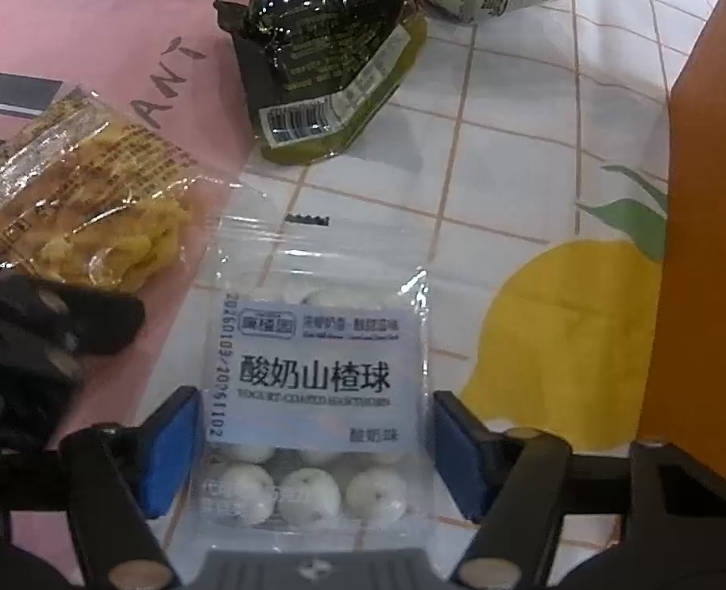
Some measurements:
Is the point at (722,515) nearer than 10 cm to the camera or not? Answer in JSON.
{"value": true}
From the camera's point of view, is the point at (446,353) more than 8 cm away? Answer in JSON.
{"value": true}
The point at (354,403) closer than the point at (224,229)? Answer in JSON.
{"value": true}
the depth at the point at (263,181), in cm? Answer in JSON.
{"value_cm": 20.4}
depth check: the point at (164,450) beyond the point at (713,500)? Answer in JSON.
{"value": true}
